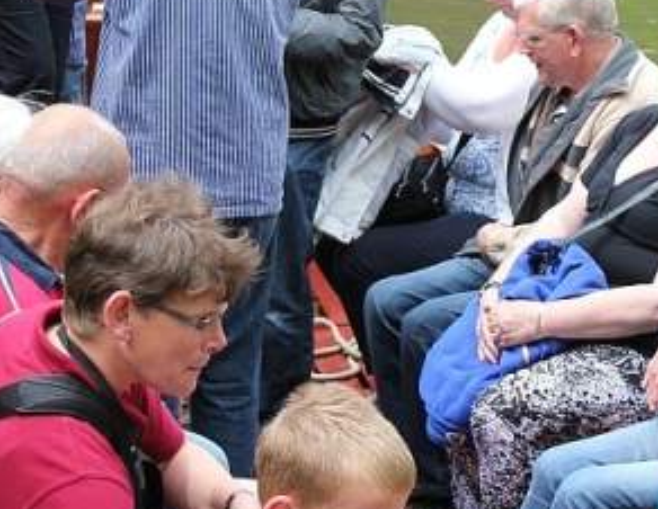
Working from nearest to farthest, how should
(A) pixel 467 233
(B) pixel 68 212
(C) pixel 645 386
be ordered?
(B) pixel 68 212, (C) pixel 645 386, (A) pixel 467 233

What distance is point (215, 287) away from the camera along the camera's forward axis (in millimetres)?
2809

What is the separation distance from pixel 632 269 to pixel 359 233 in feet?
3.47

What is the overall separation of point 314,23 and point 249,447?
909mm

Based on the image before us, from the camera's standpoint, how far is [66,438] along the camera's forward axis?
2.70 m

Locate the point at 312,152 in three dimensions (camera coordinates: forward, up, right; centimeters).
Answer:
(506, 23, -4)

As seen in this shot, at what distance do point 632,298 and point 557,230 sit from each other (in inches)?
14.6

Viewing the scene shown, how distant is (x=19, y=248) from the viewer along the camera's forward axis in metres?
3.42

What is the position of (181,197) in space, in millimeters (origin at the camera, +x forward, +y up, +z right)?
(2901, 72, -186)

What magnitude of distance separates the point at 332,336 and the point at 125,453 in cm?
279

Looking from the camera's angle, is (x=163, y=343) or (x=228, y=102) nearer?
(x=163, y=343)

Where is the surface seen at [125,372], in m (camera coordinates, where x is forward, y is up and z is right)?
(2.83, -0.15, -0.25)

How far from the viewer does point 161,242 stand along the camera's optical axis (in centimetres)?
279

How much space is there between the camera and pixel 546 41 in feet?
14.9

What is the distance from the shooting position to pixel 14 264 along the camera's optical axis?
3.38 m

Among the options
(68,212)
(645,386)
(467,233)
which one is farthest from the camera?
(467,233)

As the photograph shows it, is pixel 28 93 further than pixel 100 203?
Yes

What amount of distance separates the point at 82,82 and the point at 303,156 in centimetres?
115

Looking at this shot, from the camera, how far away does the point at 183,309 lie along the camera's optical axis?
280 centimetres

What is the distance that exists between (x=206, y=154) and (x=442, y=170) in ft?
3.93

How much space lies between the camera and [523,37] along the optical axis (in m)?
4.56

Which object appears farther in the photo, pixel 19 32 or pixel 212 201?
pixel 19 32

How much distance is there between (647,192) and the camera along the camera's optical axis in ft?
14.1
